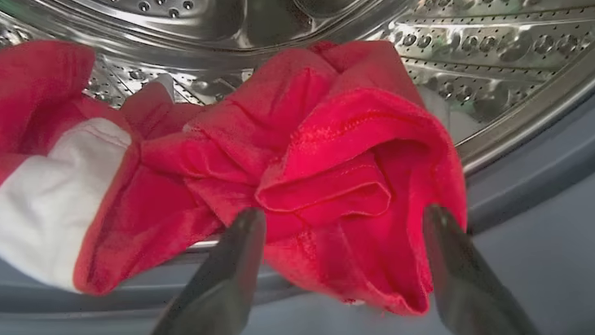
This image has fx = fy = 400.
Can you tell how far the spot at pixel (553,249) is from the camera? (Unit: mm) 139
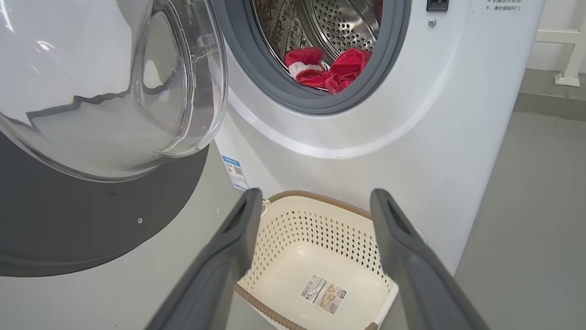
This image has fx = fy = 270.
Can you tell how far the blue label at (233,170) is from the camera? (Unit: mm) 738
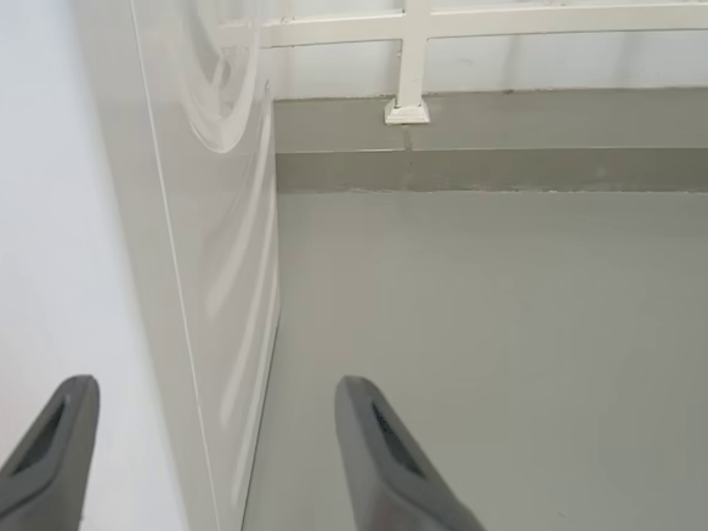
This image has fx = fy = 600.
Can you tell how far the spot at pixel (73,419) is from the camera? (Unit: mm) 80
